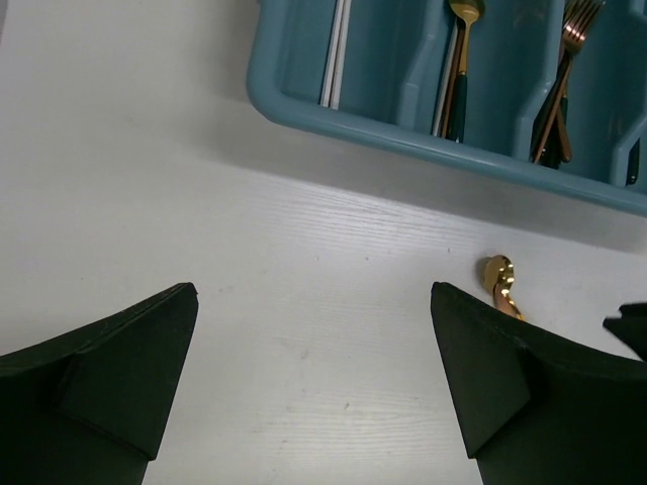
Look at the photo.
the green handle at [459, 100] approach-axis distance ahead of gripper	282 millimetres
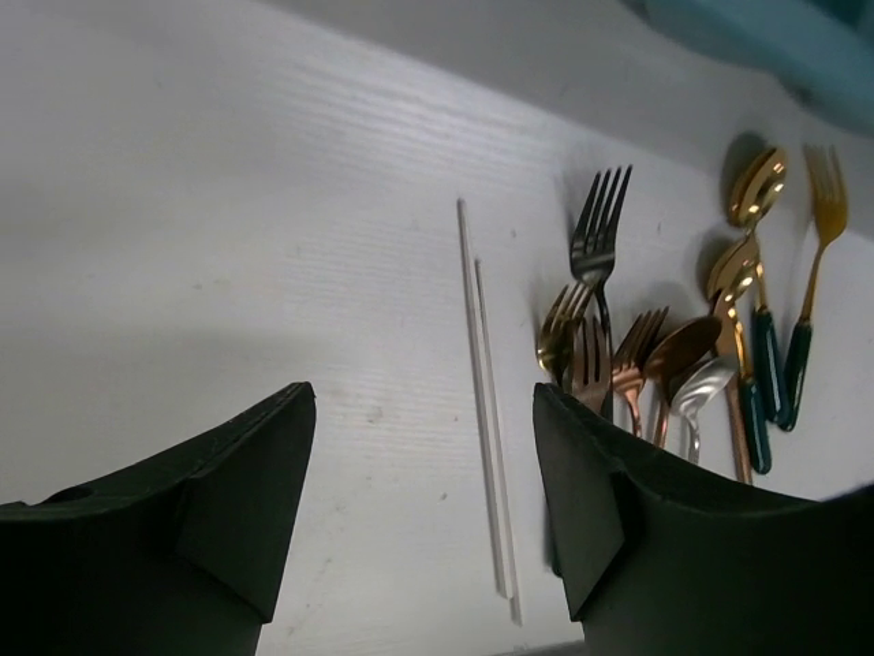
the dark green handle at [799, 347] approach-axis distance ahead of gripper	130 millimetres
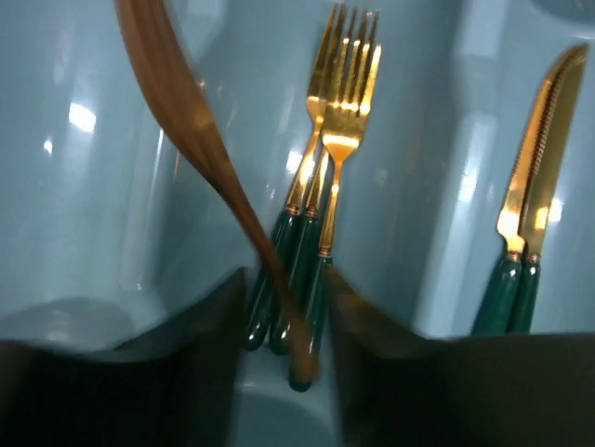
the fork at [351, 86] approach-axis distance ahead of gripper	99 millimetres
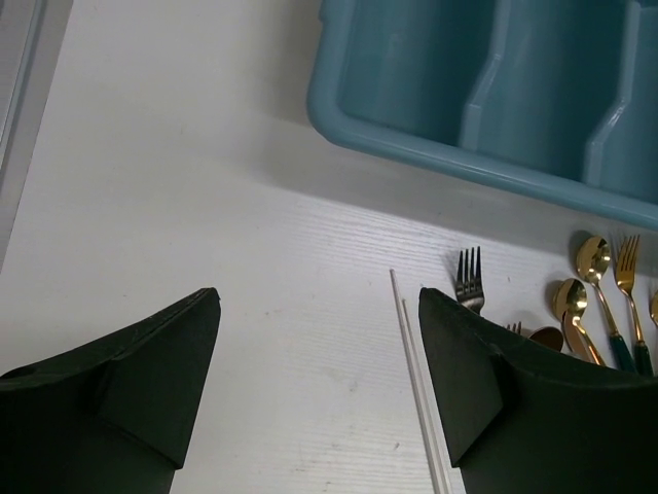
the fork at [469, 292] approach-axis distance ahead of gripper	122 millimetres
